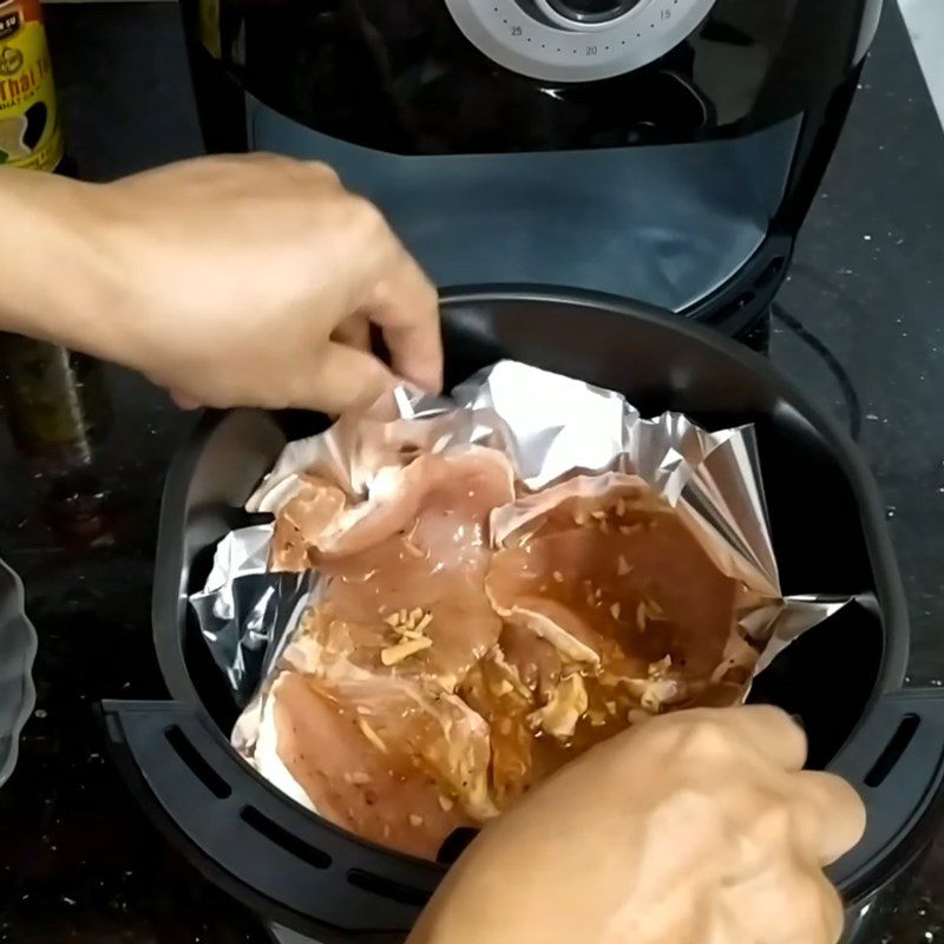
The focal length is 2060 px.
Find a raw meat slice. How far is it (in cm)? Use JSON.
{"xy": [615, 583], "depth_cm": 67.1}
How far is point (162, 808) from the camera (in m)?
0.54
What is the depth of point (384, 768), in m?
0.62
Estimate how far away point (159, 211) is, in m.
0.55
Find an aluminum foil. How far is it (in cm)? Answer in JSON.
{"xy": [539, 460], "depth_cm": 68.4}
